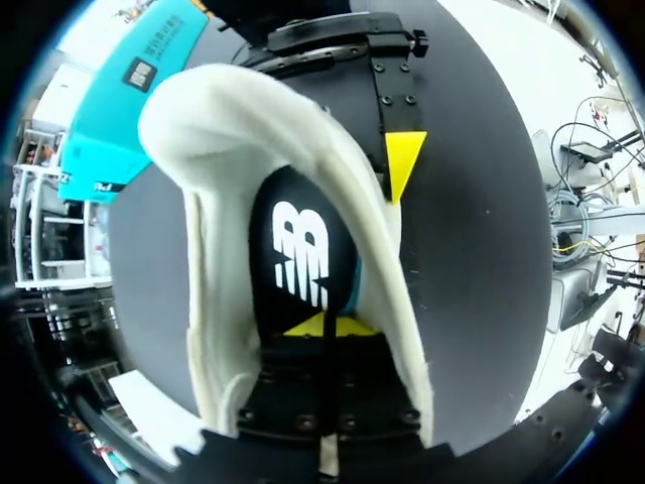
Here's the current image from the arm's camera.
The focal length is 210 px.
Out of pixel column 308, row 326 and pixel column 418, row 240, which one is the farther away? The farther one is pixel column 418, row 240.
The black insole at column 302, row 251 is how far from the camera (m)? Close to 0.11 meters.
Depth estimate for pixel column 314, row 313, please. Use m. Estimated at 0.11 meters.
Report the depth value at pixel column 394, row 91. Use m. I'd say 0.08 meters.
